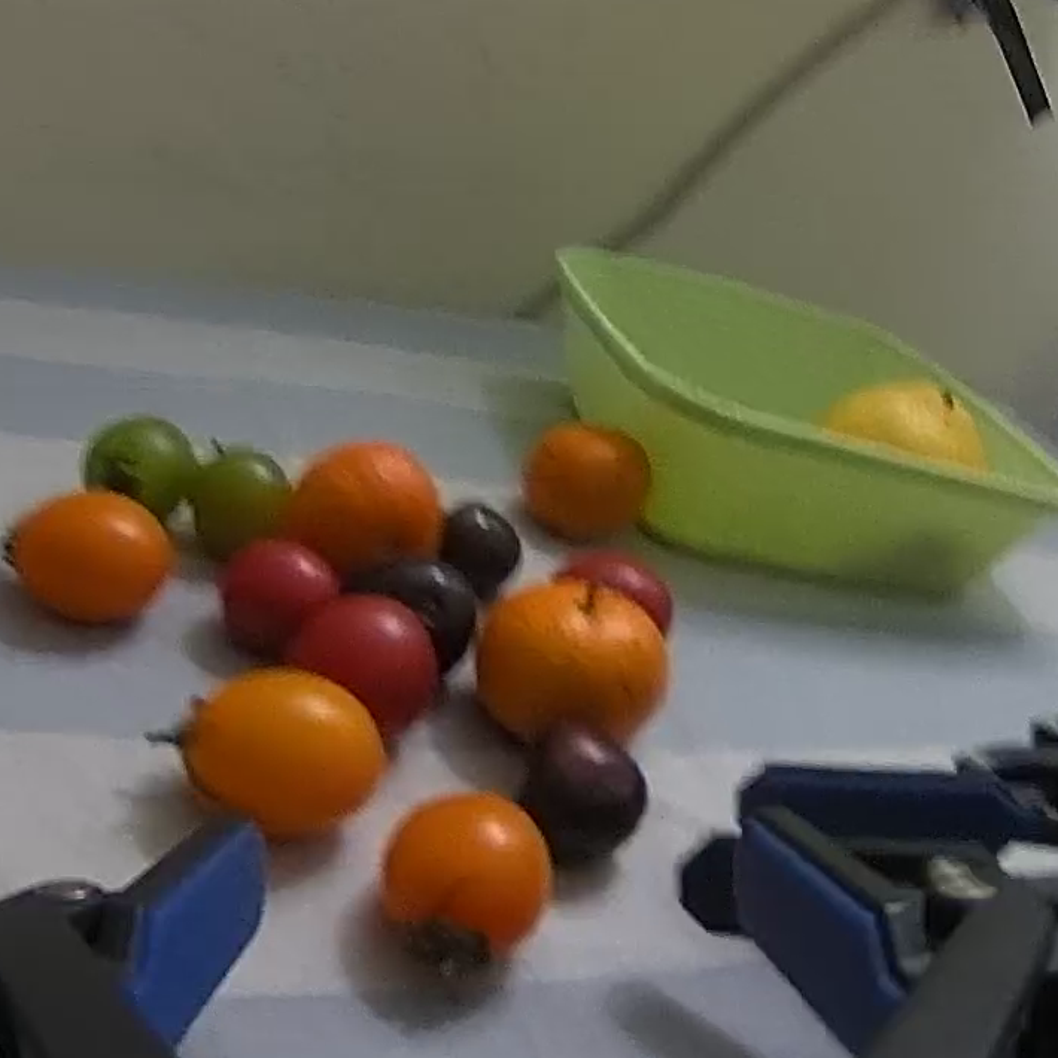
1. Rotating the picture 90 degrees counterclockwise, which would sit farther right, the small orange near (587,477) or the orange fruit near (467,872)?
The orange fruit
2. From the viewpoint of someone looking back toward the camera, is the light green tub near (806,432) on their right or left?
Left
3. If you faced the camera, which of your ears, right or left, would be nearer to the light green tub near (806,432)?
Left
